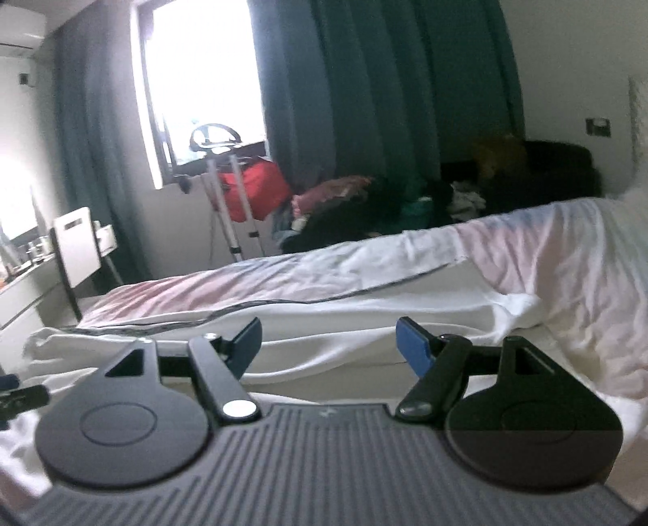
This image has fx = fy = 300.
What is the depth value of pixel [479, 88], in m? 1.47 m.
Looking at this photo, what's the depth of pixel [455, 83], in m? 1.46 m.
Q: distance between pixel [369, 20] and pixel [455, 83], in m? 0.62 m.
